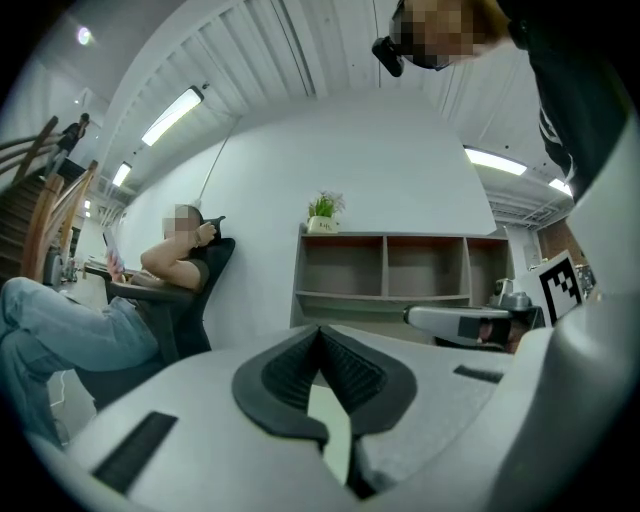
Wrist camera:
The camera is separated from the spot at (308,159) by 86 cm.
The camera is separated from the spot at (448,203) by 60 cm.
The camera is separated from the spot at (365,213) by 68 cm.
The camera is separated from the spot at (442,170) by 64 cm.
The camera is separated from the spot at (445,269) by 53 cm.
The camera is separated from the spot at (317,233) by 56 cm.
